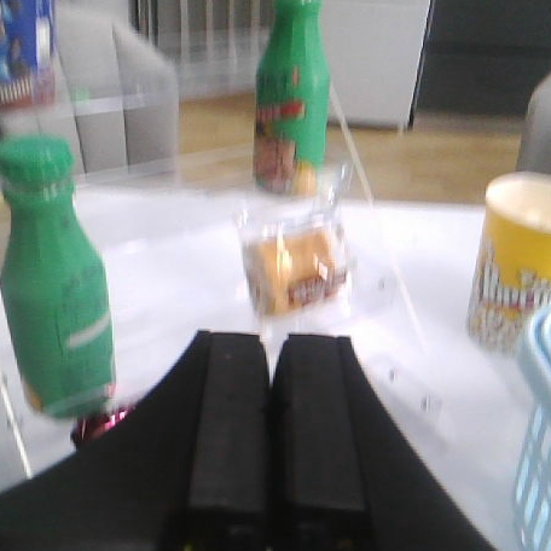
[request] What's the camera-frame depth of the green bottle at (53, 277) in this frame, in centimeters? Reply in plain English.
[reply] The green bottle at (53, 277) appears at a camera distance of 36.3 centimeters.
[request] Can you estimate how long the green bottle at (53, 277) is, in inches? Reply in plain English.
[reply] The longest measurement of the green bottle at (53, 277) is around 7.4 inches.
